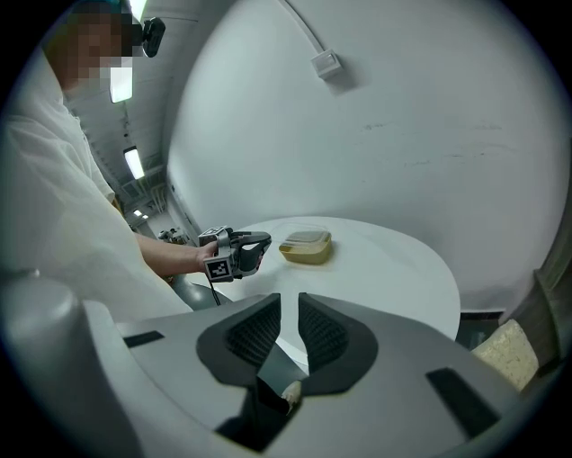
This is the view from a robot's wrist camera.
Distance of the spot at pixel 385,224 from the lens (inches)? 18.3 in.
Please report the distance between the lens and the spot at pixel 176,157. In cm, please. 160.0 cm.
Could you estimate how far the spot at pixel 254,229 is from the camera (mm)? 821 mm.
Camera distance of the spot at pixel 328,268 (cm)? 34.9 cm.
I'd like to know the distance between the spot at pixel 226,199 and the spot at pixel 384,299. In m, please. 1.313 m.
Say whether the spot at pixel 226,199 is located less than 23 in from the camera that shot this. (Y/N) N.
